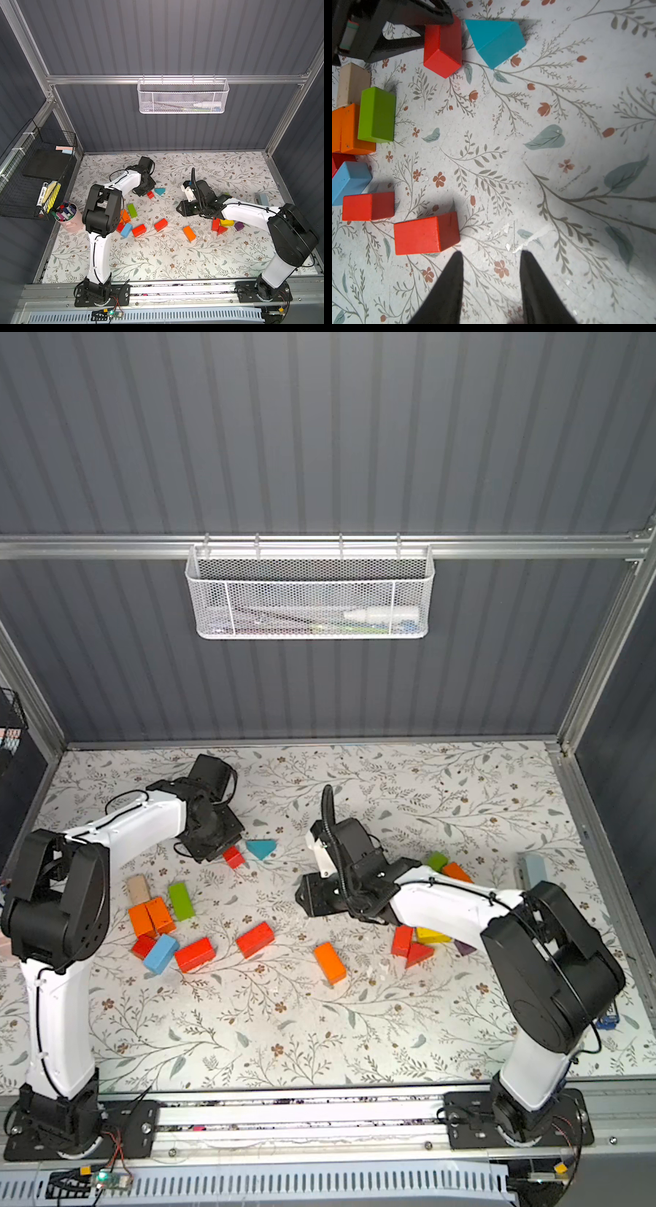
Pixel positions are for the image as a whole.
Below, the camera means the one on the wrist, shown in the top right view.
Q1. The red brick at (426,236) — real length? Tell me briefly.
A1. Looks like 0.065 m.

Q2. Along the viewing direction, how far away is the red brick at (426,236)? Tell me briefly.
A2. About 0.166 m.

